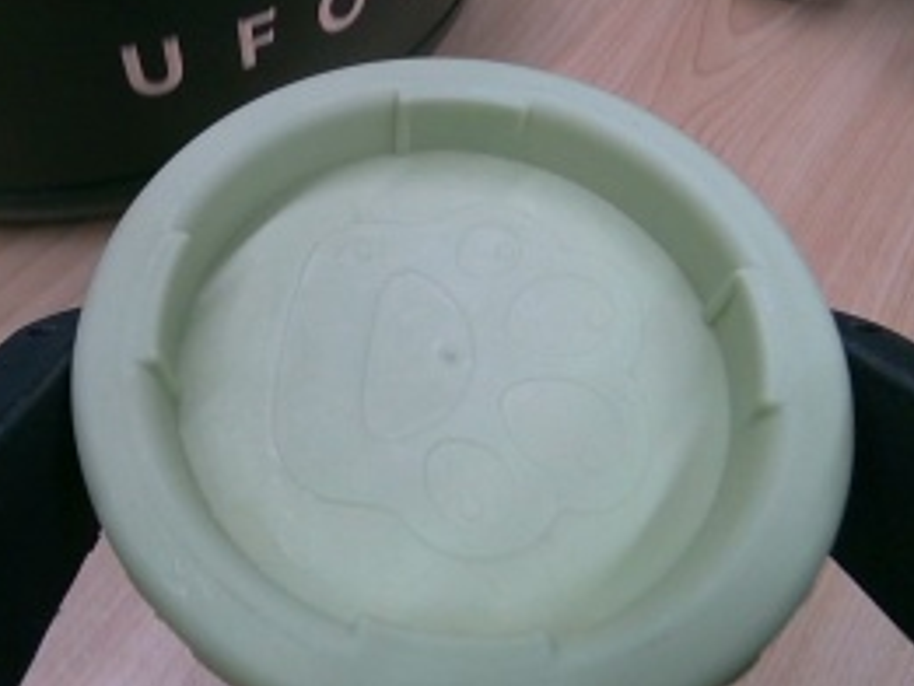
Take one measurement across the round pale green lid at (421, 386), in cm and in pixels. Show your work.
True size ≈ 7.6 cm
Endpoints: (75, 386), (845, 386)
Apparent size = 845 - 75 = 770 px
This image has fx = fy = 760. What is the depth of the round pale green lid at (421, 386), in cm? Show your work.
Depth = focal length * true size / apparent size = 760 * 7.6 / 770 = 7.5 cm
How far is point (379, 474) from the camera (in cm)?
7.8
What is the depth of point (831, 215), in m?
0.224
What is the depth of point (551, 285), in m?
0.088
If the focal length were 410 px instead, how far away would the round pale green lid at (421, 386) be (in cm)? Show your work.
Depth = focal length * true size / apparent size = 410 * 7.6 / 770 = 4.0 cm
